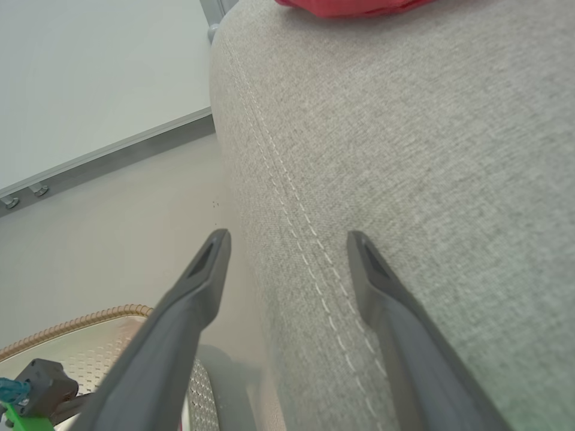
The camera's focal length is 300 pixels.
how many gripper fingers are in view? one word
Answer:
Two
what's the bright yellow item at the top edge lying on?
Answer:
The item at the top edge is red, not yellow, and it's lying on the grey fabric surface.
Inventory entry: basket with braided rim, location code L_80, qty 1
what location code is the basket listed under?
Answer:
L_80
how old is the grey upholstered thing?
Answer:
Can't tell from the photo.
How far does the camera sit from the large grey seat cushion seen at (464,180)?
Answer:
9.2 cm
